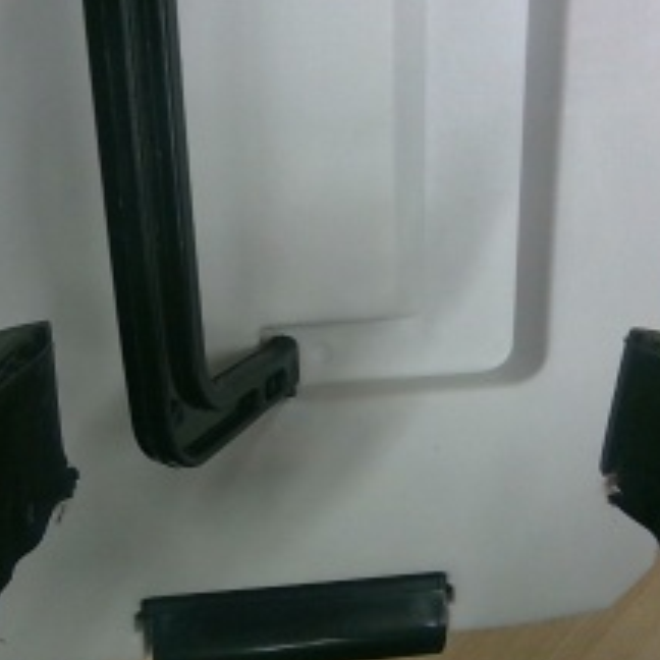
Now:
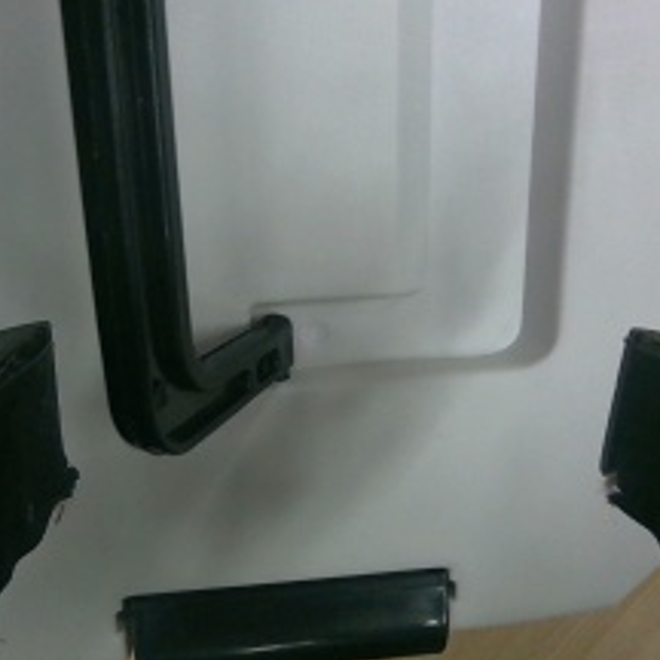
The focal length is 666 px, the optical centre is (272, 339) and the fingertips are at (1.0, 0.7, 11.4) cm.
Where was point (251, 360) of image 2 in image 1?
[259, 379]
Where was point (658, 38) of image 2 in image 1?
[636, 80]
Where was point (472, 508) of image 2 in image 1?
[468, 515]
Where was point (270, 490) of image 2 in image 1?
[279, 498]
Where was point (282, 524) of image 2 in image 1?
[290, 530]
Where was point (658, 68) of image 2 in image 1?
[636, 108]
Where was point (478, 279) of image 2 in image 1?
[470, 302]
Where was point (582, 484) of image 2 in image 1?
[575, 490]
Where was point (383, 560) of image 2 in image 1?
[384, 564]
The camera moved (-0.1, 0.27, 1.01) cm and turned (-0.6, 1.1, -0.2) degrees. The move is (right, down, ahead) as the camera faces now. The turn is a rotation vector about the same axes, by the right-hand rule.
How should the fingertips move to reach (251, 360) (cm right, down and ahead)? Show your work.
In image 1: (259, 379)
Lens distortion: small
Corrected for the turn = (259, 379) rotated by (0.6, -1.1, 0.2) degrees = (246, 372)
Shift in y = 372 - 360 = 12 px
Pixels from centre = 372 - 339 = 33 px
Depth = (focal length × move down - pixels from centre × move ahead) / shift = (666 × 0.27 - 33 × 1.01) / 12 = (179.82 - 33.33) / 12 = 146.49 / 12 = 12.2 cm
Right of the camera = (x - centre x) × depth / focal length = (251 - 272) × 12.2 / 666 = -0.4 cm
Down from the camera = (y - centre y) × depth / focal length = (360 - 339) × 12.2 / 666 = 0.4 cm
Offset = (right, down, depth) - fingertips = (-0.4, 0.4, 12.2) - (1.0, 0.7, 11.4) = (-1.4, -0.3, 0.8) cm
Would the fingertips close on that exact spot? maybe
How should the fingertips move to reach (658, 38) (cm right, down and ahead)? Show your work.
In image 1: (636, 80)
Lens distortion: small
Corrected for the turn = (636, 80) rotated by (0.6, -1.1, 0.2) degrees = (622, 76)
Shift in y = 76 - 38 = 38 px
Pixels from centre = 76 - 339 = -263 px
Depth = (focal length × move down - pixels from centre × move ahead) / shift = (666 × 0.27 - (-263) × 1.01) / 38 = (179.82 - (-265.63)) / 38 = 445.45 / 38 = 11.7 cm
Right of the camera ≈ 6.9 cm
Down from the camera ≈ -5.4 cm
Offset = (right, down, depth) - fingertips = (6.9, -5.4, 11.7) - (1.0, 0.7, 11.4) = (5.9, -6.1, 0.3) cm
Would the fingertips close on that exact spot? no
